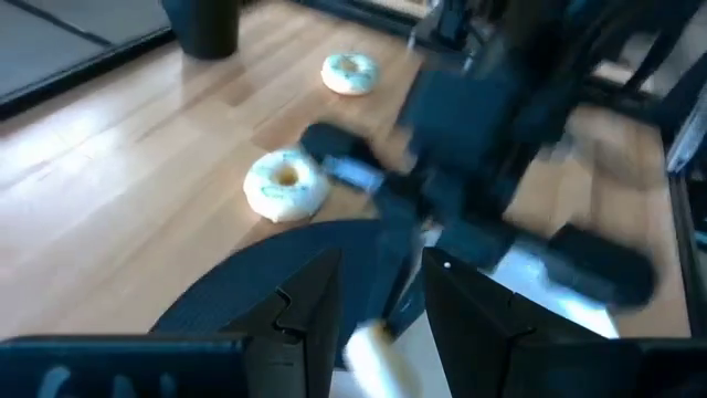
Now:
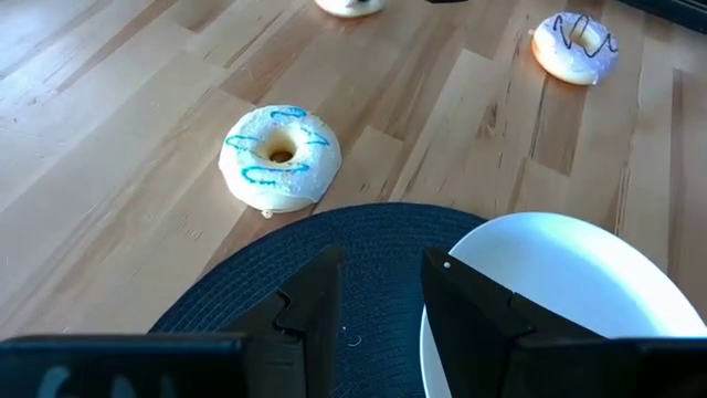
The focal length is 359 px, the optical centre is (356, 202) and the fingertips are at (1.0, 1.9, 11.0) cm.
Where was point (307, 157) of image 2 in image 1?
[307, 182]
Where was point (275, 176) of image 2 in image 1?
[283, 193]
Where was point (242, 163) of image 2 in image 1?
[261, 183]
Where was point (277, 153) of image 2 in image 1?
[285, 180]
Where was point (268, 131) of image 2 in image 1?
[281, 164]
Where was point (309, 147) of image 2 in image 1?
[309, 176]
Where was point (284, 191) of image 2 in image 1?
[289, 205]
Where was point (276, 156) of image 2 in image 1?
[284, 182]
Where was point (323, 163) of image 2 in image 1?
[318, 187]
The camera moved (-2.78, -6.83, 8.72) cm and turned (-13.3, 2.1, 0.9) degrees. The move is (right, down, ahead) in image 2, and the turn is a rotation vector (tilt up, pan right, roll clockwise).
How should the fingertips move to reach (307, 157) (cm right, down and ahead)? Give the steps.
In image 1: (307, 182)
Lens distortion: small
With the camera's turn undone = (307, 182) rotated by (13.3, -2.1, -0.9) degrees = (290, 96)
Disparity in y = 96 − 157 = -61 px
Pixels from centre = 96 − 202 = -106 px
Depth = (focal length × move down − pixels from centre × move ahead) / disparity = (359 × (-6.83) − (-106) × 8.72) / (-61) = (-2451.97 − (-924.32)) / (-61) = -1527.65 / (-61) = 25.0 cm
Right of the camera = (x − centre x) × depth / focal length = (307 − 356) × 25.0 / 359 = -3.4 cm
Down from the camera = (y − centre y) × depth / focal length = (157 − 202) × 25.0 / 359 = -3.1 cm
From the fingertips = (right, down, depth) − fingertips = (-3.4, -3.1, 25.0) − (1.0, 1.9, 11.0) = (-4.4, -5.0, 14.0) cm
Between the fingers? no
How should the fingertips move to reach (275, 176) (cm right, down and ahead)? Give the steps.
In image 1: (283, 193)
Lens distortion: small
With the camera's turn undone = (283, 193) rotated by (13.3, -2.1, -0.9) degrees = (266, 108)
Disparity in y = 108 − 176 = -68 px
Pixels from centre = 108 − 202 = -94 px
Depth = (focal length × move down − pixels from centre × move ahead) / disparity = (359 × (-6.83) − (-94) × 8.72) / (-68) = (-2451.97 − (-819.68)) / (-68) = -1632.29 / (-68) = 24.0 cm
Right of the camera = (x − centre x) × depth / focal length = (275 − 356) × 24.0 / 359 = -5.4 cm
Down from the camera = (y − centre y) × depth / focal length = (176 − 202) × 24.0 / 359 = -1.7 cm
From the fingertips = (right, down, depth) − fingertips = (-5.4, -1.7, 24.0) − (1.0, 1.9, 11.0) = (-6.4, -3.6, 13.0) cm
Between the fingers? no
